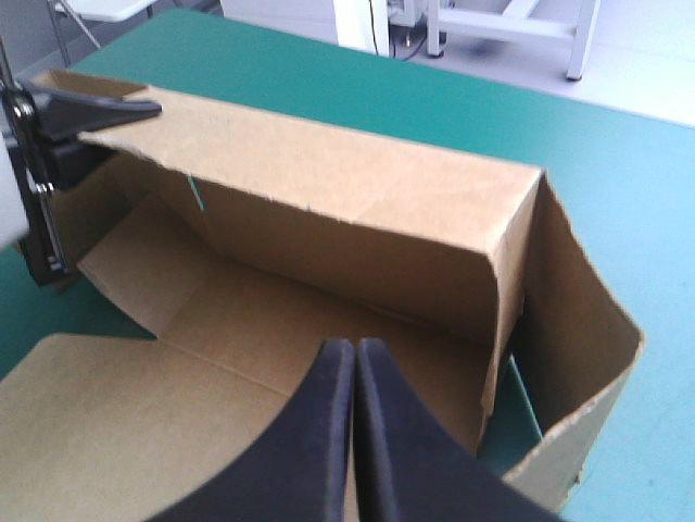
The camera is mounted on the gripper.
If you want to line up with the box at column 254, row 234, is it a left or a right move?
left

how far do I still have to push forward to be even with the box at column 254, row 234
A rough figure will do. Don't use digits.
thirty-one centimetres

